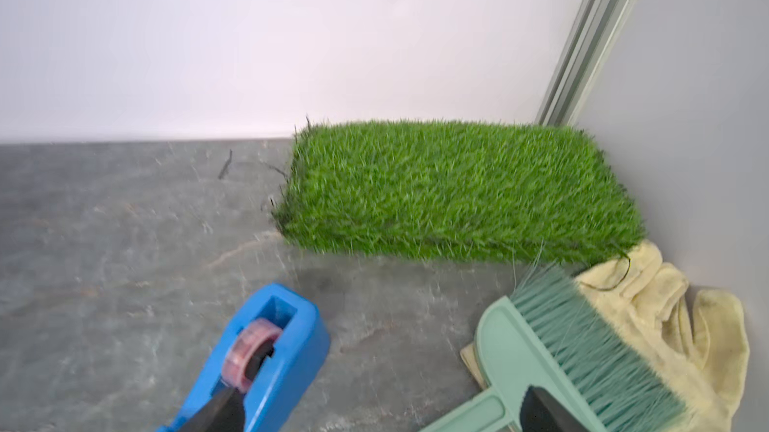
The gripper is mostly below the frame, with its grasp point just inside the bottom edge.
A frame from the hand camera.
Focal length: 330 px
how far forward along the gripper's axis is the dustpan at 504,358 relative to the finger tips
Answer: 0.118 m
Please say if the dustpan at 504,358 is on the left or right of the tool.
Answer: Right
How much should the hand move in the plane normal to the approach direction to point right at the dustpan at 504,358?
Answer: 0.093 m right, then 0.108 m down
